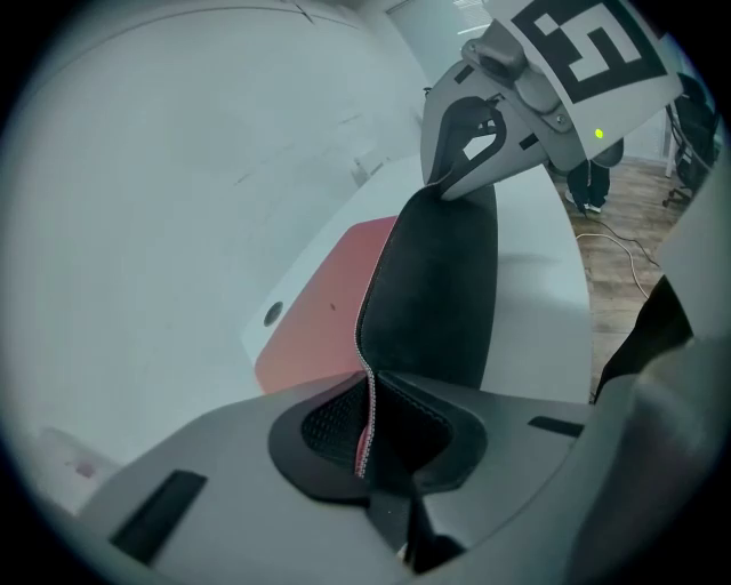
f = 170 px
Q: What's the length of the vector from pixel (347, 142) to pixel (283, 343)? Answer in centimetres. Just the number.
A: 99.1
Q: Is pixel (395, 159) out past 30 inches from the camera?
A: Yes.
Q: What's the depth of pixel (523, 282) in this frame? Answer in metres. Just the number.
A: 0.178
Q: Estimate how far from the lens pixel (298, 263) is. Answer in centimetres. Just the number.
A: 47.0
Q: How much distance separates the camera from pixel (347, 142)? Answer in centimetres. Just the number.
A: 73.9
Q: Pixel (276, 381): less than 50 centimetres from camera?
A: Yes.
